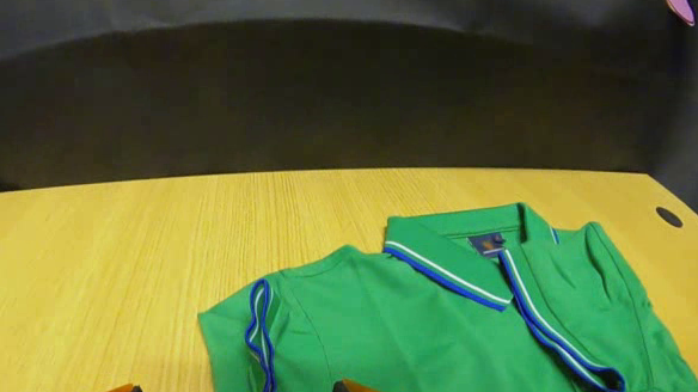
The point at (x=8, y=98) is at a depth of ten inches.
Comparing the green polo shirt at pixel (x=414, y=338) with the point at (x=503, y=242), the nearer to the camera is the green polo shirt at pixel (x=414, y=338).
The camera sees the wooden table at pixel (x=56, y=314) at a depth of seven inches.
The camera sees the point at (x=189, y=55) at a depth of eleven inches.
